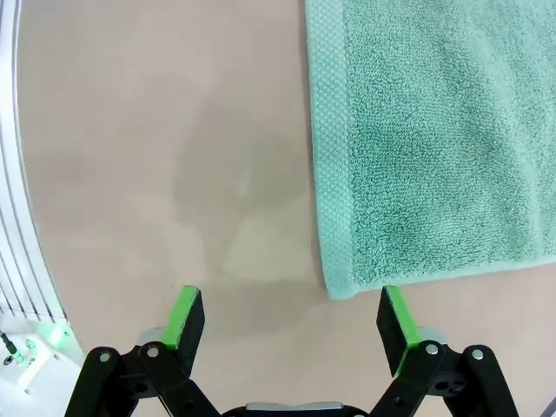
Question: Which one is closer to the lens, pixel x=346, y=360 or pixel x=253, y=183, in this image?
A) pixel x=253, y=183
B) pixel x=346, y=360
Answer: A)

Question: Find the depth of the towel @ x=434, y=138.
A) 9.2 cm
B) 14.1 cm
Answer: B)

Question: what is distance of pixel x=199, y=324 to the camera
A) 21.2 cm
B) 66.3 cm
C) 37.5 cm
D) 12.0 cm
Answer: D)

Question: How much distance lies between pixel x=253, y=183 and the towel @ x=434, y=138, point to point?
A) 9.3 cm
B) 5.3 cm
Answer: A)

Question: How far from the camera would you say pixel x=401, y=252 is?
A) 16.3 cm
B) 32.9 cm
Answer: A)

Question: Quick one: pixel x=94, y=235 or pixel x=460, y=47, which is farther out from the camera?
A) pixel x=94, y=235
B) pixel x=460, y=47
Answer: A)

Question: Please report the distance between the lens and pixel x=230, y=89.
A) 13.0 cm
B) 6.0 cm
Answer: A)

Question: Between pixel x=346, y=360 and pixel x=460, y=47, how far is it?
A) 41.8 cm
B) 28.9 cm
C) 20.1 cm
D) 60.3 cm
Answer: C)

